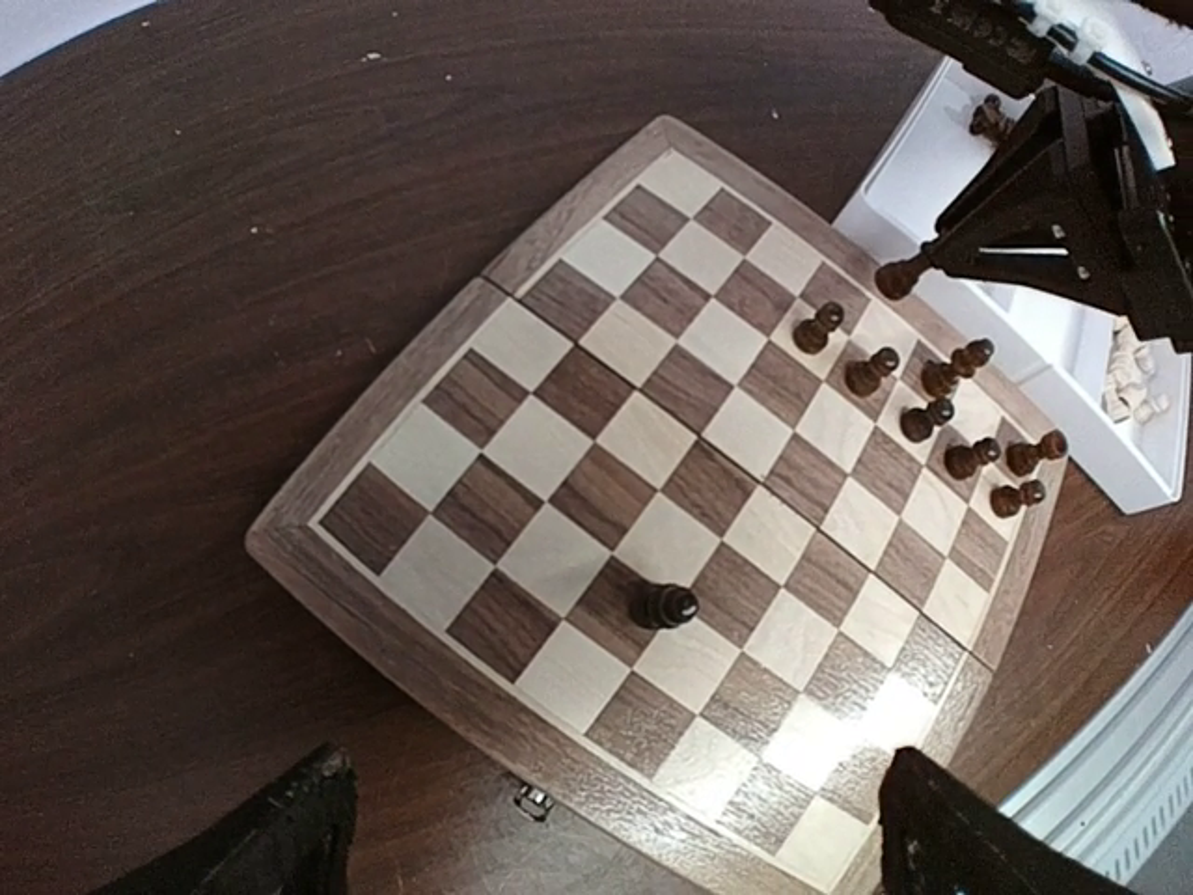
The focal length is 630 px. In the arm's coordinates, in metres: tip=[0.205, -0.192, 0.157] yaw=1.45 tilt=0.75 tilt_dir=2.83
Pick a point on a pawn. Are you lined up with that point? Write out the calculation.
Pawn: at (809, 336)
Spot straight below the gripper: (560, 725)
Offset right in the picture ~ 0.102 m
Offset up in the picture ~ 0.156 m
Picture right, in the arm's axes = (cos(yaw), sin(yaw)) = (cos(1.45), sin(1.45)) = (0.121, 0.993)
Picture up, in the arm's axes = (-sin(yaw), cos(yaw)) = (-0.993, 0.121)
Move = offset right * picture right + offset up * picture up = 0.102 * (0.121, 0.993) + 0.156 * (-0.993, 0.121) = (-0.143, 0.120) m
Goal = tip + move = (0.205, -0.192) + (-0.143, 0.120) = (0.062, -0.072) m
Distance to move = sqrt((-0.143)**2 + 0.120**2) = 0.187 m
Lined up (within 0.02 m)? 0.187 >= 0.02, so no
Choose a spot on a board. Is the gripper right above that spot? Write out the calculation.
Board: at (610, 420)
Spot straight below the gripper: (560, 725)
Offset right in the picture ~ 0.015 m
Offset up in the picture ~ 0.114 m
Picture right, in the arm's axes = (cos(yaw), sin(yaw)) = (cos(1.45), sin(1.45)) = (0.121, 0.993)
Picture up, in the arm's axes = (-sin(yaw), cos(yaw)) = (-0.993, 0.121)
Move = offset right * picture right + offset up * picture up = 0.015 * (0.121, 0.993) + 0.114 * (-0.993, 0.121) = (-0.111, 0.029) m
Goal = tip + move = (0.205, -0.192) + (-0.111, 0.029) = (0.094, -0.163) m
Distance to move = sqrt((-0.111)**2 + 0.029**2) = 0.115 m
Lined up (within 0.02 m)? 0.115 >= 0.02, so no
